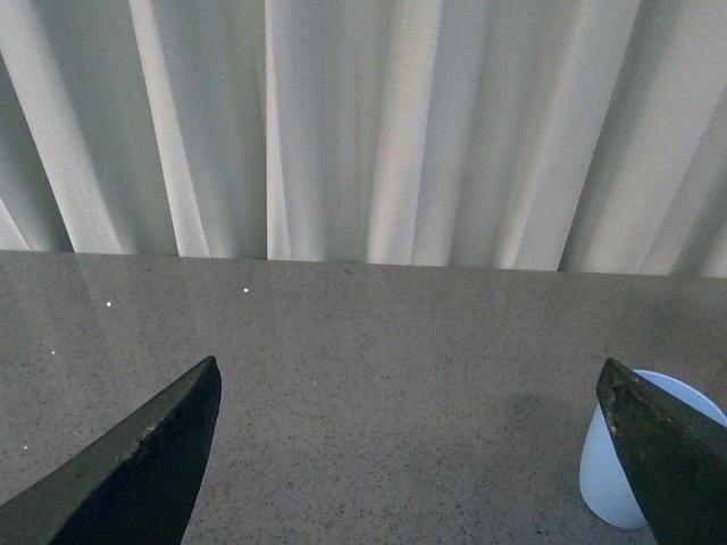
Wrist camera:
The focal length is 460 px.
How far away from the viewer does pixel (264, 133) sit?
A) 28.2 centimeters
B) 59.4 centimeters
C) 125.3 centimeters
B)
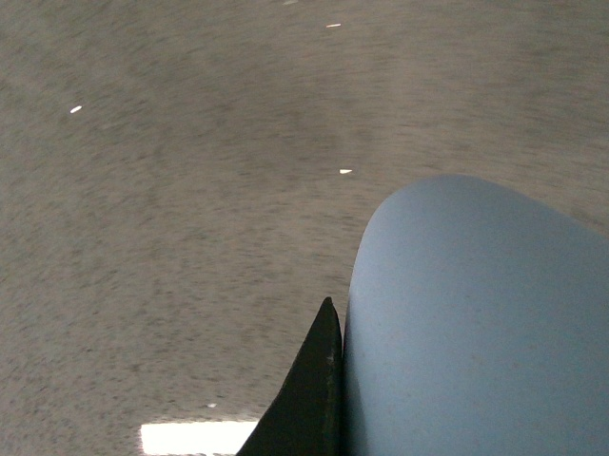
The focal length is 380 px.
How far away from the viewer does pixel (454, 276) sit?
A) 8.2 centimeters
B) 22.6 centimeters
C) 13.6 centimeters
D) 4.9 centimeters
A)
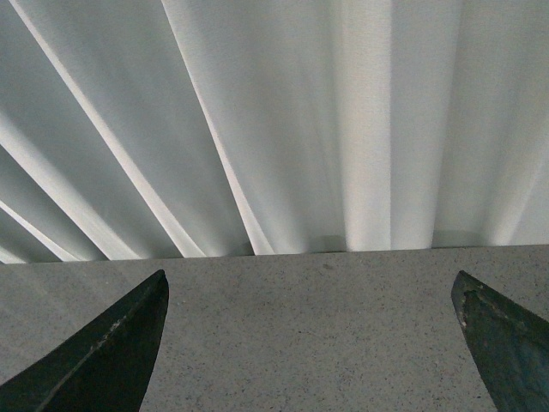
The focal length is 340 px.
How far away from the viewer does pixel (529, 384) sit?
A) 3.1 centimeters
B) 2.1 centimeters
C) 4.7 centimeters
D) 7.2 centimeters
D)
